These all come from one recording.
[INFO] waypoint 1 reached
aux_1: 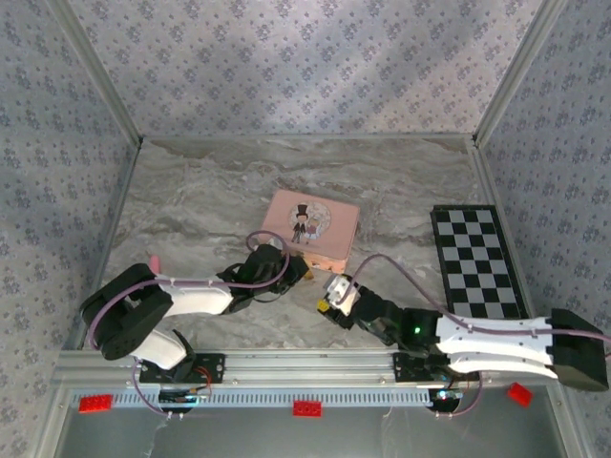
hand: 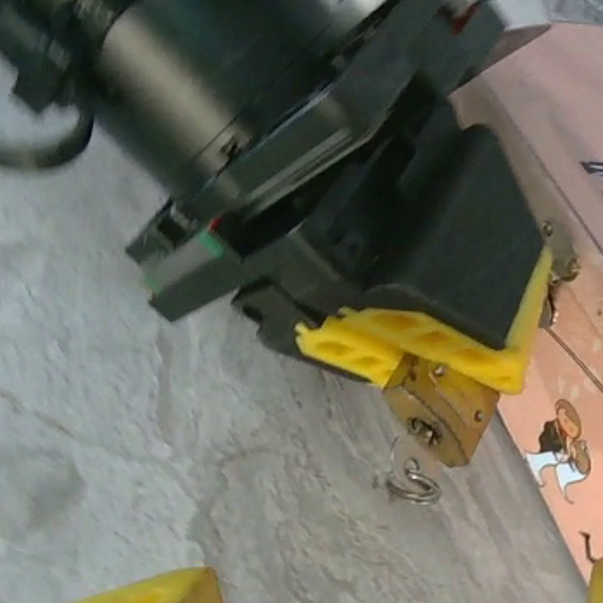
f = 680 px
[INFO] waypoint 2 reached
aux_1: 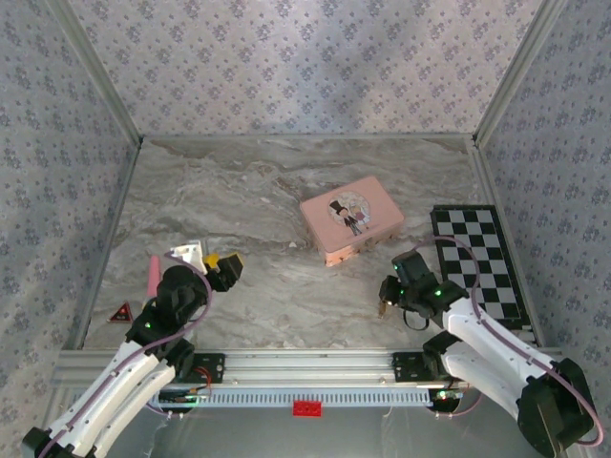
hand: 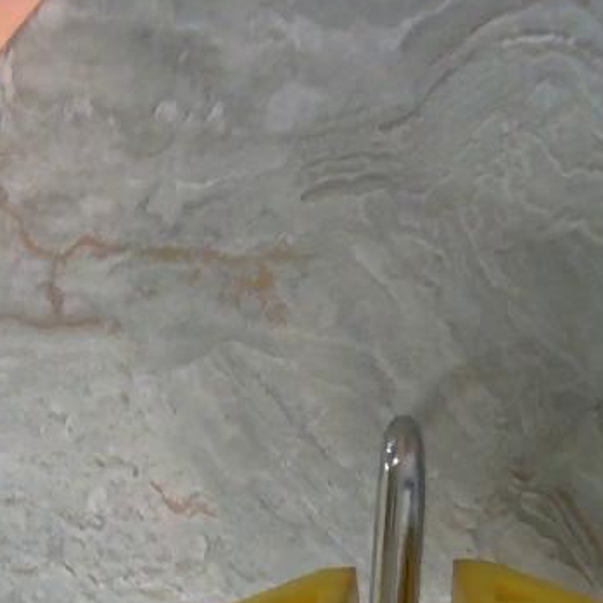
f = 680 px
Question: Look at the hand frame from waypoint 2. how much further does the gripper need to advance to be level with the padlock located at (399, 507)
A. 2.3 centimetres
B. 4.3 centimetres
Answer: A

